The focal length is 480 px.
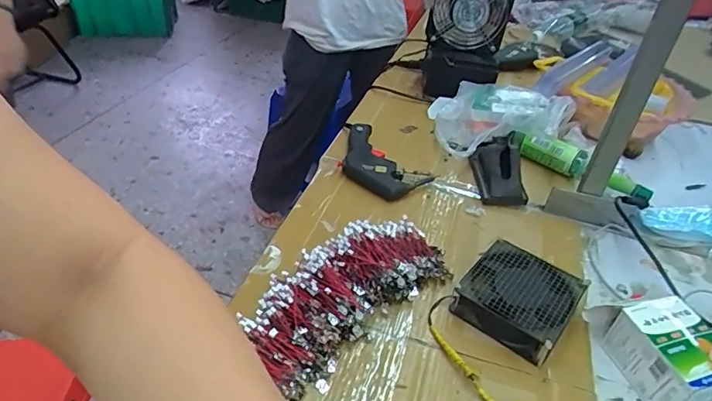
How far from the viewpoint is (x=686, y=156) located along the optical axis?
88.6 centimetres

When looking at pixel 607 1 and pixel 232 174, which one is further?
pixel 232 174

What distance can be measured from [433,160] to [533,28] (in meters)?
0.660

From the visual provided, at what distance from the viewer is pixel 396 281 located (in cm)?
56.6

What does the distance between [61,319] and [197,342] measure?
72mm

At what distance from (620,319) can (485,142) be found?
0.375 m

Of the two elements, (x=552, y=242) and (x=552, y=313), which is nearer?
(x=552, y=313)

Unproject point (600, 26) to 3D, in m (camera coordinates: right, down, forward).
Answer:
(0.622, -0.443, 1.230)

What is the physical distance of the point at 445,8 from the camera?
3.245 ft

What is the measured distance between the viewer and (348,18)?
1288 mm

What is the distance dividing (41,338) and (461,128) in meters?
0.774

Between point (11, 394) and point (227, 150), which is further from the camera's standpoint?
point (227, 150)

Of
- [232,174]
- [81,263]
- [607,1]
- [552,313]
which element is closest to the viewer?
[81,263]

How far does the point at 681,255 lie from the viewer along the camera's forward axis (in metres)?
0.681

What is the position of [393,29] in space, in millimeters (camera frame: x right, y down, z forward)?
(107, -486, 1370)

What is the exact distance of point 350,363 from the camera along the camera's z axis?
0.518 meters

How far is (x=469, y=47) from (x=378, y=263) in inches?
22.77

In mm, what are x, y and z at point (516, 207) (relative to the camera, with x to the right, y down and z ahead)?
(245, 10, 738)

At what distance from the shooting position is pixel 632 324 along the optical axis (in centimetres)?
51.2

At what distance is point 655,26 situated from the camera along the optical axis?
21.63 inches

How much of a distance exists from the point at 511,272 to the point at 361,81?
1030 mm

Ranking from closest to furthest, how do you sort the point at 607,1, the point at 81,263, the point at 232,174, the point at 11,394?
the point at 81,263 → the point at 11,394 → the point at 607,1 → the point at 232,174

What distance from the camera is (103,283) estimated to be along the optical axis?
0.261m
